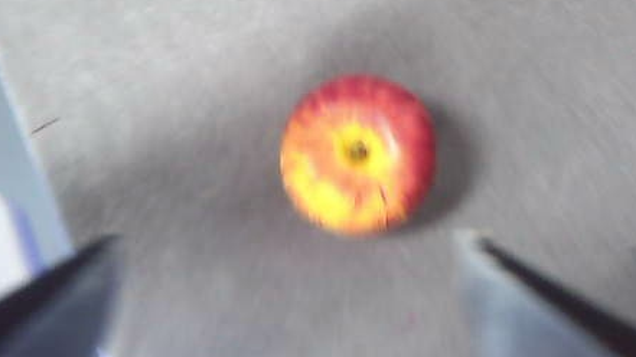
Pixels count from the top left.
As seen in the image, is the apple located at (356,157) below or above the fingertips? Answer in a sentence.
In the image, the apple located at (356,157) is above the fingertips.
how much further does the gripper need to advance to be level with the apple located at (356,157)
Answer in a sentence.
Along where the gripper points, the separation between its tips and the apple located at (356,157) is 14.7 cm.
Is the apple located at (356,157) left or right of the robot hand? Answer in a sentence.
To center on the apple located at (356,157), the arm must translate right.
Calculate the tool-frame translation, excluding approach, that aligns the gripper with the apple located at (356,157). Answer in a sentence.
To line the gripper up with the apple located at (356,157) in its own frame, it should move 2.7 cm to the right and 4.4 cm down.
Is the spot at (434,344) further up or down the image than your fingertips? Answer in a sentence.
In the image, the spot at (434,344) appears further down.
